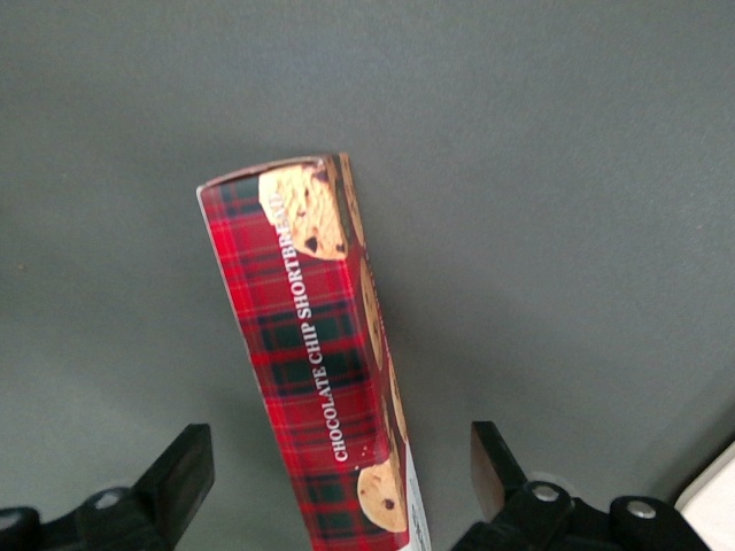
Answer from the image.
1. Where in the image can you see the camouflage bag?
The camera can't see the camouflage bag from here.
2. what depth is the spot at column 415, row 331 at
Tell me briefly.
Somewhere near 233 mm.
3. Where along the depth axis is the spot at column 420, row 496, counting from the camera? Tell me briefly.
Maybe 239 mm.
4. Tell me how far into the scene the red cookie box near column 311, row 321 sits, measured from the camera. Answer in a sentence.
It's roughly 142 mm from the lens.
